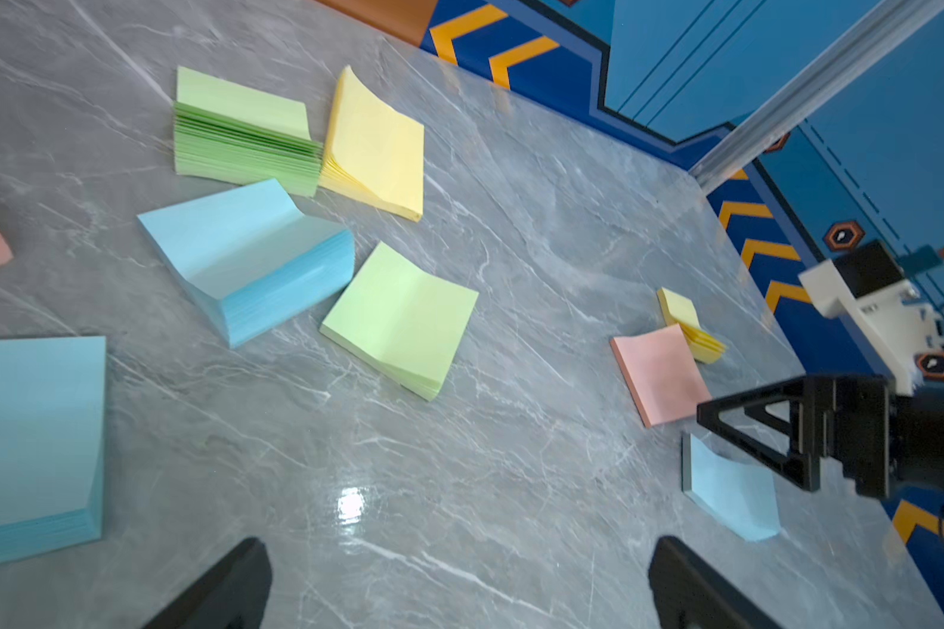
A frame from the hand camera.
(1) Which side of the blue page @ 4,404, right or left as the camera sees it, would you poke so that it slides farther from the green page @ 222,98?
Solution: right
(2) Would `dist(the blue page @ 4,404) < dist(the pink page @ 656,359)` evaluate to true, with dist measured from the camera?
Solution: yes
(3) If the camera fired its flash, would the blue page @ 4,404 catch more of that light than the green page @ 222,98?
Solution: yes
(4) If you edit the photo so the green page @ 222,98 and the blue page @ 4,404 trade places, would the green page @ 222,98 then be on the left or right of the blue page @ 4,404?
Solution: left
